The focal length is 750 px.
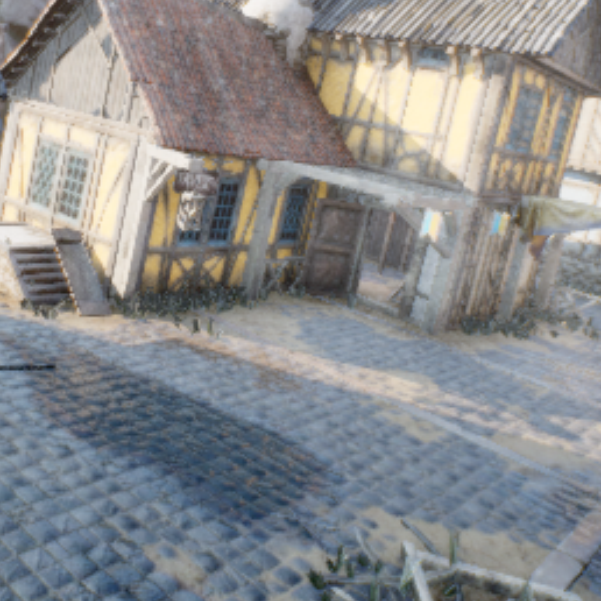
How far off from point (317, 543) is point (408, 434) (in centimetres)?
353

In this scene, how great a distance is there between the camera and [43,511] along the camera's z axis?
21.9 ft

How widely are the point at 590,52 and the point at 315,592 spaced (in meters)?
15.9

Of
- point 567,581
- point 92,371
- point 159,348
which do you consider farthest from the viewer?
point 159,348

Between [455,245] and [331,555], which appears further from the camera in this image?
[455,245]

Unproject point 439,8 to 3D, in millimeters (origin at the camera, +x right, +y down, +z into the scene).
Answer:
(2954, -6456, 16351)

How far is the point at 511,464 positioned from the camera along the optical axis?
10.8 meters

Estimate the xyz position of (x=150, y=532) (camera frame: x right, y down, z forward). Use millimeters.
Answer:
(-1387, 1999, 6892)

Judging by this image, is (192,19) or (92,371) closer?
(92,371)

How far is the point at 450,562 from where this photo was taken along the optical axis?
7.56m

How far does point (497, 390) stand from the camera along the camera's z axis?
13.9 meters

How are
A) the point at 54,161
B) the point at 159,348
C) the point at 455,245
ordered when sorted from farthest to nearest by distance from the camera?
1. the point at 455,245
2. the point at 54,161
3. the point at 159,348

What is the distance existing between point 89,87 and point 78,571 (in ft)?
30.2

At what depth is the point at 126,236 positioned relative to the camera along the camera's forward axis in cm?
1250

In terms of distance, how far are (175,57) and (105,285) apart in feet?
14.5

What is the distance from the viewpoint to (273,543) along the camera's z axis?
734 centimetres

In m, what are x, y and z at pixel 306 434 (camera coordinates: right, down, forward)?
(-0.03, 1.58, 9.88)

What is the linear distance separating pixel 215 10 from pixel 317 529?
1122 cm

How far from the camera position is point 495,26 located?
15.3 metres

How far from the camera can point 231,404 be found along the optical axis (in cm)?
1013

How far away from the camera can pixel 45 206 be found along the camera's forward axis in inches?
535

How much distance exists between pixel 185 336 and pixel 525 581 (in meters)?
6.21

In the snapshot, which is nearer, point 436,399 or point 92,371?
point 92,371
